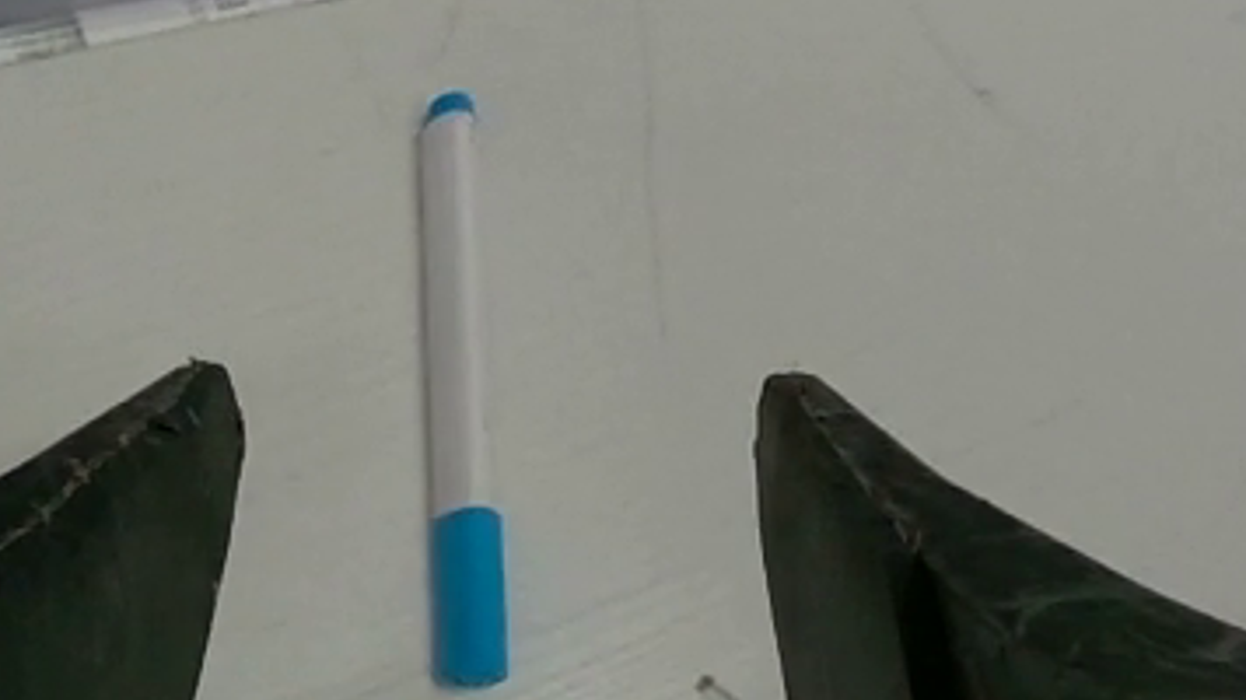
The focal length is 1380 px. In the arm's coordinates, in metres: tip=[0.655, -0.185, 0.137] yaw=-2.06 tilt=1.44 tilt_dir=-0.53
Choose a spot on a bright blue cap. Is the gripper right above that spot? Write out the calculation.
Bright blue cap: pixel (470, 593)
Going straight down, the gripper lands at: (332, 668)
Offset right in the image ≈ 0.023 m
Offset up in the image ≈ 0.014 m
Image right, in the arm's axes = (cos(yaw), sin(yaw)) = (cos(-2.06), sin(-2.06)) = (-0.470, -0.883)
Image up, in the arm's axes = (-sin(yaw), cos(yaw)) = (0.883, -0.470)
Move = offset right × image right + offset up × image up = 0.023 × (-0.470, -0.883) + 0.014 × (0.883, -0.470) = (0.002, -0.027) m
Goal = tip + move = (0.655, -0.185) + (0.002, -0.027) = (0.657, -0.212) m
Distance to move = √(0.002² + (-0.027)²) = 0.027 m
Lined up (within 0.02 m)? 0.027 ≥ 0.02, so no
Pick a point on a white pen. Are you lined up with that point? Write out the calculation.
White pen: pixel (463, 341)
Going straight down, the gripper lands at: (332, 668)
Offset right in the image ≈ 0.021 m
Offset up in the image ≈ 0.067 m
Image right, in the arm's axes = (cos(yaw), sin(yaw)) = (cos(-2.06), sin(-2.06)) = (-0.470, -0.883)
Image up, in the arm's axes = (-sin(yaw), cos(yaw)) = (0.883, -0.470)
Move = offset right × image right + offset up × image up = 0.021 × (-0.470, -0.883) + 0.067 × (0.883, -0.470) = (0.049, -0.050) m
Goal = tip + move = (0.655, -0.185) + (0.049, -0.050) = (0.704, -0.235) m
Distance to move = √(0.049² + (-0.050)²) = 0.070 m
Lined up (within 0.02 m)? 0.070 ≥ 0.02, so no
